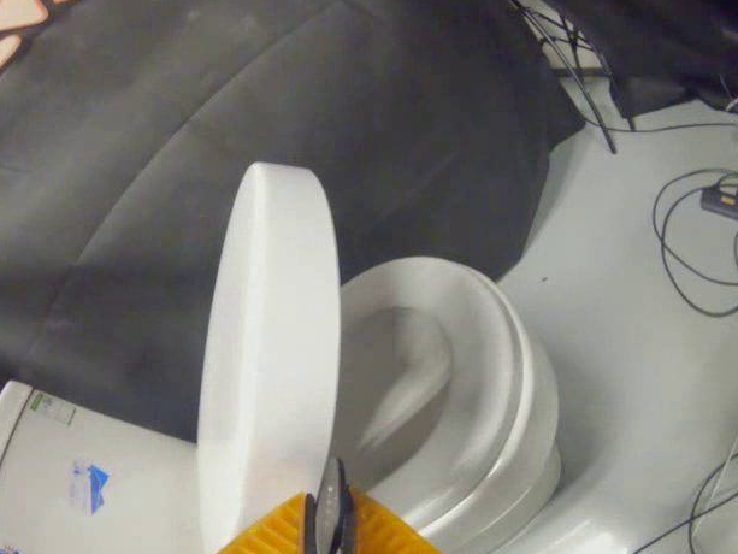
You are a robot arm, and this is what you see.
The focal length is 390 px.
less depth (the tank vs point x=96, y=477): the tank
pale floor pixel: x=629, y=382
